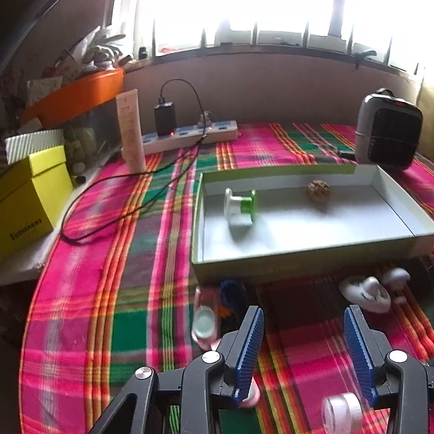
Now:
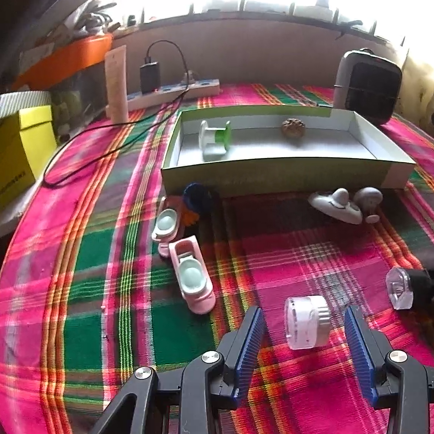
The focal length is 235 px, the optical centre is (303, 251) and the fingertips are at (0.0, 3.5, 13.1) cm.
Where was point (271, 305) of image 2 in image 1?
[310, 397]
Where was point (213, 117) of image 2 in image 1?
[236, 179]
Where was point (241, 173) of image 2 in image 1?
[273, 263]
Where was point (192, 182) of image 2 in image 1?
[226, 278]
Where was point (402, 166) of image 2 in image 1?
[428, 238]
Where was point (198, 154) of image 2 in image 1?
[224, 224]
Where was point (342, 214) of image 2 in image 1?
[373, 305]
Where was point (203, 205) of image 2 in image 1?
[238, 301]
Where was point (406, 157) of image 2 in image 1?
[432, 224]
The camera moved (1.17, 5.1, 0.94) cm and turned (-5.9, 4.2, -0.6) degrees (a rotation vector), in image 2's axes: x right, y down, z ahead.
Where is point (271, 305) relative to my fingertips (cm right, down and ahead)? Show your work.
In image 1: (310, 397)
Lens distortion: too large to triangulate
Depth ~ 13.5 cm
Right of the camera = (x - centre x) * depth / focal length = (271 - 303) * 13.5 / 235 = -1.8 cm
Down from the camera = (y - centre y) * depth / focal length = (305 - 251) * 13.5 / 235 = 3.1 cm
From the fingertips = (right, down, depth) - fingertips = (-1.8, 3.1, 13.5) - (0.0, 3.5, 13.1) = (-1.8, -0.4, 0.4) cm
Between the fingers? maybe
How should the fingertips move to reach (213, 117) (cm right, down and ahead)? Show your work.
In image 1: (236, 179)
Lens distortion: too large to triangulate
Depth ~ 24.2 cm
Right of the camera ~ -11.2 cm
Down from the camera ~ -16.7 cm
From the fingertips = (right, down, depth) - fingertips = (-11.2, -16.7, 24.2) - (0.0, 3.5, 13.1) = (-11.2, -20.2, 11.1) cm
Between the fingers? no
